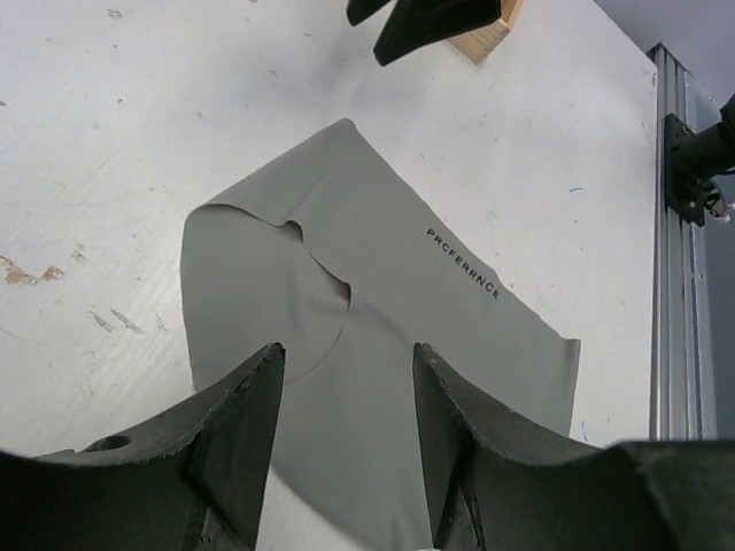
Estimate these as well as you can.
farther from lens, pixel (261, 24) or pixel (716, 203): pixel (716, 203)
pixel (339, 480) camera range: 25.2 cm
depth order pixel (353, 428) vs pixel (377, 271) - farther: pixel (377, 271)
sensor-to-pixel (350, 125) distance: 35.5 cm
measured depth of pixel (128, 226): 24.5 cm
